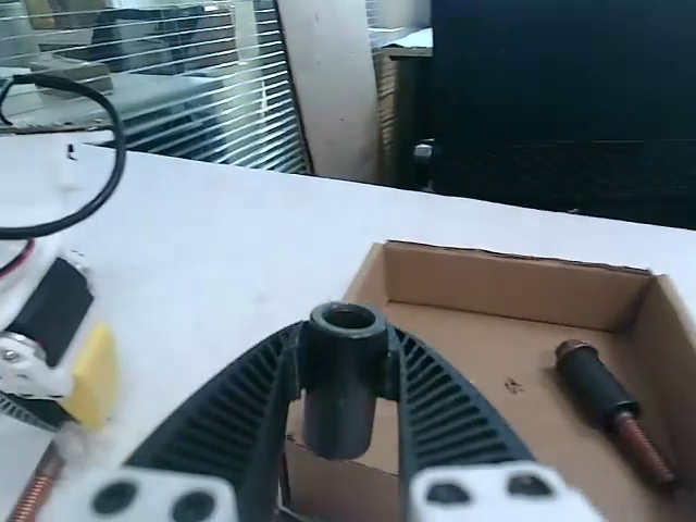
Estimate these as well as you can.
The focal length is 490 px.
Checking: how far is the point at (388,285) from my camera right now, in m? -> 0.297 metres
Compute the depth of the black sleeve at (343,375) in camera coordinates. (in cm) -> 11.6 centimetres
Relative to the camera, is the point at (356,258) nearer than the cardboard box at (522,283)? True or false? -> false
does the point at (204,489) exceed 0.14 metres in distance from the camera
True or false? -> false
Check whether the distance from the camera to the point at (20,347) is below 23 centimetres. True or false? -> true
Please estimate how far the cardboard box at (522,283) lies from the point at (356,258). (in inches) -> 4.5 inches
